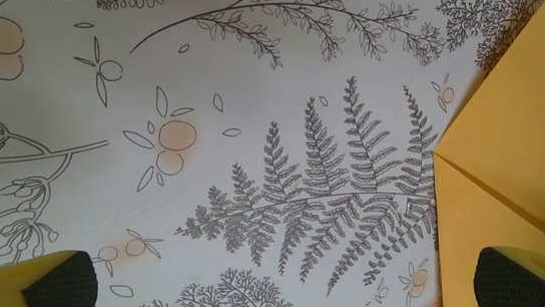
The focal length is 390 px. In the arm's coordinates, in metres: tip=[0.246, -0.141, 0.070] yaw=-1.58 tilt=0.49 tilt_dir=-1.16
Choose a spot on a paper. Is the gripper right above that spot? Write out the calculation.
Paper: pixel (514, 164)
Going straight down, the gripper lands at: (214, 180)
Error right in the picture ≈ 0.169 m
Error up in the picture ≈ -0.023 m, ignoring height (the point only appears above the landing spot because of the viewpoint)
Picture right, in the arm's axes = (cos(yaw), sin(yaw)) = (cos(-1.58), sin(-1.58)) = (-0.009, -1.000)
Picture up, in the arm's axes = (-sin(yaw), cos(yaw)) = (1.000, -0.009)
Move = error right × picture right + error up × picture up = 0.169 × (-0.009, -1.000) + (-0.023) × (1.000, -0.009) = (-0.025, -0.169) m
Goal = tip + move = (0.246, -0.141) + (-0.025, -0.169) = (0.221, -0.310) m
Length of the move = √((-0.025)² + (-0.169)²) = 0.171 m
Lined up (within 0.02 m)? 0.171 ≥ 0.02, so no
